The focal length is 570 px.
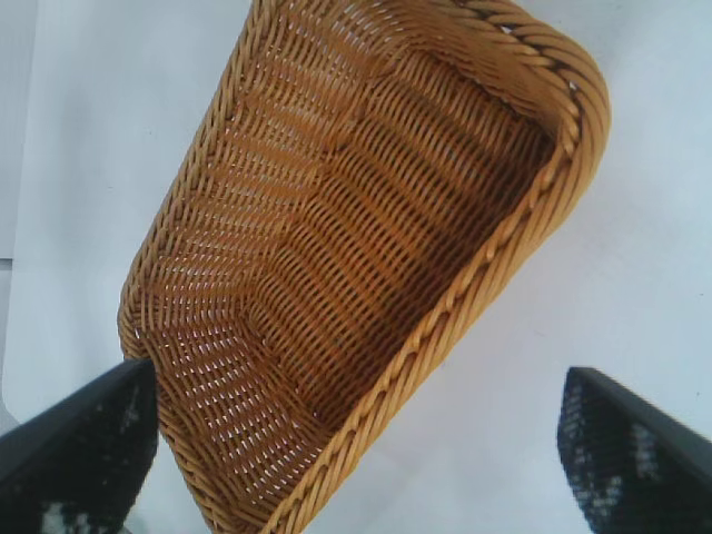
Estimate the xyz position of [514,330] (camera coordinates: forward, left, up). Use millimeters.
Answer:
(281, -75, -35)

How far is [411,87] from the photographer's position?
0.316 m

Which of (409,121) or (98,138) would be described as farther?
(98,138)

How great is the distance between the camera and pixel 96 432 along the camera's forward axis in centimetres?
9.4

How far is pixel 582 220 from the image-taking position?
26.2cm

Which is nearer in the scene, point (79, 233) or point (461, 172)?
point (461, 172)

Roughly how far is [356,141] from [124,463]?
260mm

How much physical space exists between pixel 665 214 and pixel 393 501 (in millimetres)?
208

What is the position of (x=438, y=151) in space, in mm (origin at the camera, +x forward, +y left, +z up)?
(305, -41, 58)

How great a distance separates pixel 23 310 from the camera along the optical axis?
61.4 centimetres

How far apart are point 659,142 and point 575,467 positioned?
0.179 meters

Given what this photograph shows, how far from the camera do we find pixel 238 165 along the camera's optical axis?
320mm

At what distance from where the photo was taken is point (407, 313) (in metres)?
0.316

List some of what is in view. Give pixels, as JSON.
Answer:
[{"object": "basket", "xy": [466, 300]}]

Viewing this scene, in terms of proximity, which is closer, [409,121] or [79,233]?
[409,121]

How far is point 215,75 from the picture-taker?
424 millimetres

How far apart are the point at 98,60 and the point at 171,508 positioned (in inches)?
15.75

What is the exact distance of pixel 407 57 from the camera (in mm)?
318
